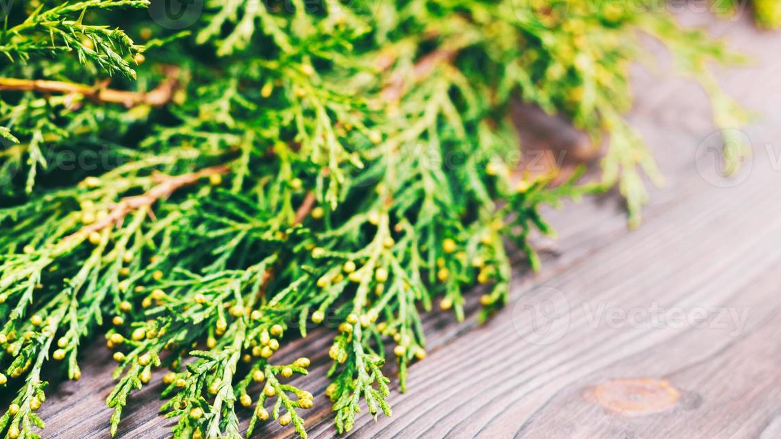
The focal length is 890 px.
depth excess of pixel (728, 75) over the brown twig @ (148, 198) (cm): 9.3
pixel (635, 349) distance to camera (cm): 24.9
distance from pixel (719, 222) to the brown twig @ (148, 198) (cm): 17.7
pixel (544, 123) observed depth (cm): 30.8
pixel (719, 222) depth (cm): 28.6
